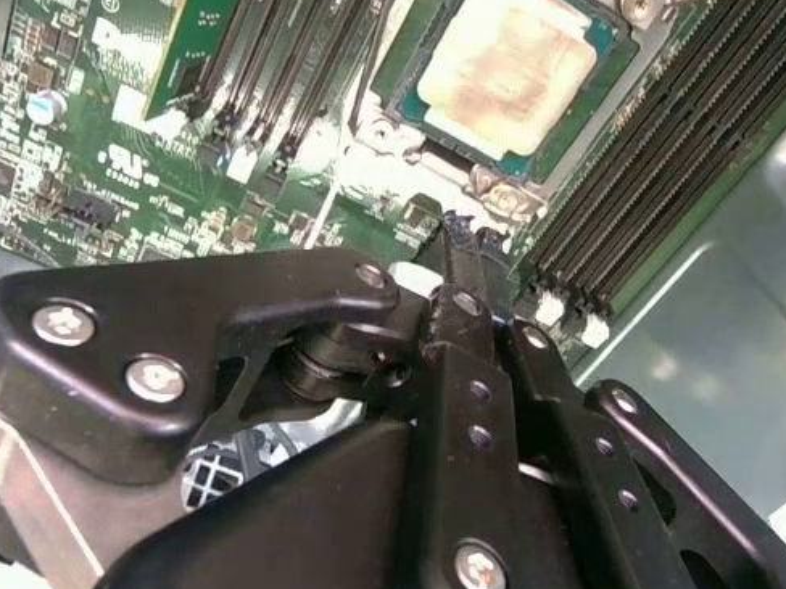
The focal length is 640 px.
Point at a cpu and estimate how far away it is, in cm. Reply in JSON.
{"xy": [508, 60], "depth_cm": 18.6}
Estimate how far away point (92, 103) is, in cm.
20.2
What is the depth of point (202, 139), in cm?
19.1
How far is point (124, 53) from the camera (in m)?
0.193
